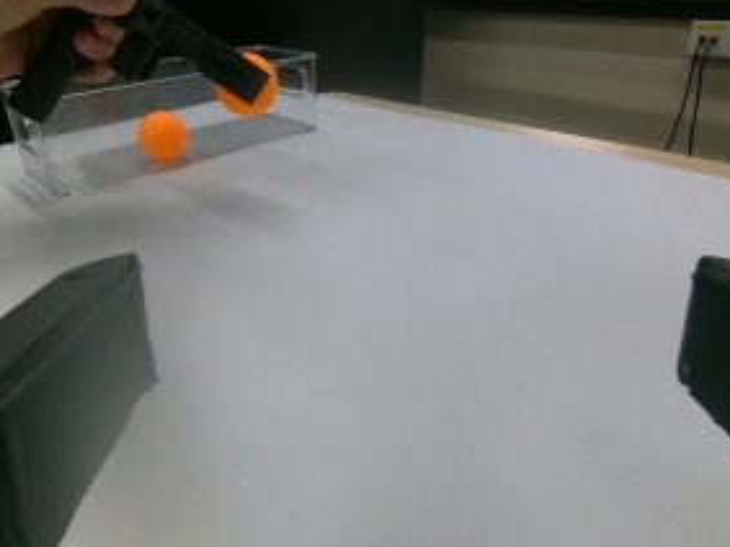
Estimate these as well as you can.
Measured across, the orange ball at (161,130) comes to 38 mm.
